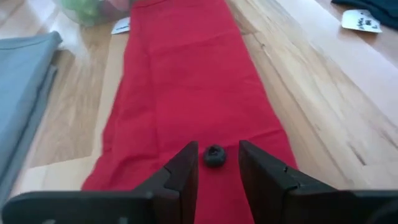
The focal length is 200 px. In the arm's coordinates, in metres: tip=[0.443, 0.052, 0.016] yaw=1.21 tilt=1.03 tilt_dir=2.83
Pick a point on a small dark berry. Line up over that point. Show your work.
Small dark berry: at (214, 154)
Spot straight below the gripper: (219, 163)
Offset right in the picture ≈ -0.002 m
Offset up in the picture ≈ 0.006 m
Picture right, in the arm's axes = (cos(yaw), sin(yaw)) = (cos(1.21), sin(1.21)) = (0.353, 0.936)
Picture up, in the arm's axes = (-sin(yaw), cos(yaw)) = (-0.936, 0.353)
Move = offset right × picture right + offset up × picture up = -0.002 × (0.353, 0.936) + 0.006 × (-0.936, 0.353) = (-0.006, 0.000) m
Target = tip + move = (0.443, 0.052) + (-0.006, 0.000) = (0.437, 0.052) m
Length of the move = √((-0.006)² + 0.000²) = 0.006 m
Lined up to begin with (within 0.02 m)? 0.006 < 0.02, so yes
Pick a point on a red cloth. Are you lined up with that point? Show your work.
Red cloth: at (187, 93)
Spot straight below the gripper: (219, 163)
Offset right in the picture ≈ -0.023 m
Offset up in the picture ≈ 0.063 m
Picture right, in the arm's axes = (cos(yaw), sin(yaw)) = (cos(1.21), sin(1.21)) = (0.353, 0.936)
Picture up, in the arm's axes = (-sin(yaw), cos(yaw)) = (-0.936, 0.353)
Move = offset right × picture right + offset up × picture up = -0.023 × (0.353, 0.936) + 0.063 × (-0.936, 0.353) = (-0.067, 0.001) m
Target = tip + move = (0.443, 0.052) + (-0.067, 0.001) = (0.376, 0.053) m
Length of the move = √((-0.067)² + 0.001²) = 0.067 m
Lined up (within 0.02 m)? 0.067 ≥ 0.02, so no
